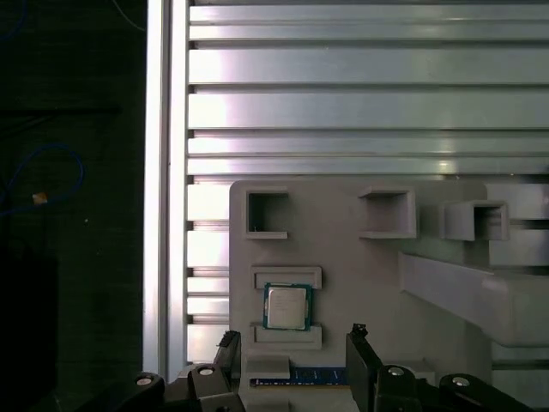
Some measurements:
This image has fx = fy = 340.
What's the as-the-crow-flies distance from the blue-edged strip seen at (296, 376) to the cpu seen at (287, 305) (cm)? Leave out the unit.
5.5
Camera distance of the cpu seen at (287, 305) (cm)? Leave out the unit.
26.9
From the camera, how far is the blue-edged strip seen at (296, 376) (cm)? Leave out the unit.
26.6
how far behind the spot at pixel (527, 41), depth-wise, is the spot at pixel (102, 71) (cm)? Leave out the unit.
87.8
If I'm looking through this camera, how far away is the spot at pixel (274, 357) (cm)? Leave out the unit.
28.0
How far apart, point to point, are the spot at pixel (337, 330) and the spot at pixel (527, 41) (cm)? Leave out the unit.
30.2
